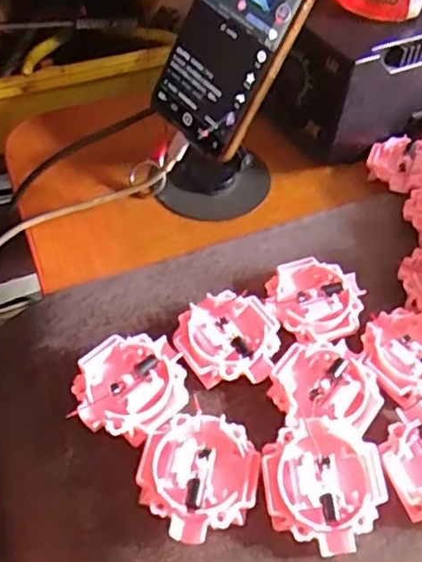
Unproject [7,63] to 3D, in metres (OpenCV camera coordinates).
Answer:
(-0.179, -0.191, 0.549)

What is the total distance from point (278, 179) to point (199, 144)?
0.280 feet

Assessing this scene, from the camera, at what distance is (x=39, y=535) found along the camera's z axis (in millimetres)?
309

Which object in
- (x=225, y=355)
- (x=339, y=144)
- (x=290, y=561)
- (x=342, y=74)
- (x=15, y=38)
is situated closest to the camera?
(x=290, y=561)

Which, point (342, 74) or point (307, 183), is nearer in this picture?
point (342, 74)

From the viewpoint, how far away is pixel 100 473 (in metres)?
0.306

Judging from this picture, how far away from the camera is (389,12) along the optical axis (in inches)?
16.26

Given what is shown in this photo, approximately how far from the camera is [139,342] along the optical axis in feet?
1.088

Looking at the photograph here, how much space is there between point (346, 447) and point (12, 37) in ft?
1.441

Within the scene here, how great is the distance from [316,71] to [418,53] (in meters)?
0.070

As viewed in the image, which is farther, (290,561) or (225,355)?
(225,355)

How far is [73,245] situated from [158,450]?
0.506ft

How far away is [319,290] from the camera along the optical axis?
358mm

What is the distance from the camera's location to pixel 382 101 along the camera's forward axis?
0.423m

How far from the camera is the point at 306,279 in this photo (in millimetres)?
367

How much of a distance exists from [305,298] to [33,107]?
28.6 centimetres

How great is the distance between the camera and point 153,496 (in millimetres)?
286

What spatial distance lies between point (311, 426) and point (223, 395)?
49 mm

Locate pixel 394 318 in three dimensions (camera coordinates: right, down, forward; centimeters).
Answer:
(10.1, 2.0, 35.1)

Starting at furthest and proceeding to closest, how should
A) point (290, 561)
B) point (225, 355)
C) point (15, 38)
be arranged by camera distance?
point (15, 38), point (225, 355), point (290, 561)

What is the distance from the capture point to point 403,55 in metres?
0.404

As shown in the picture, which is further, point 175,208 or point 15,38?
point 15,38

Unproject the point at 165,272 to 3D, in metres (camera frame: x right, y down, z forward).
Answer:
(-0.027, -0.006, 0.381)
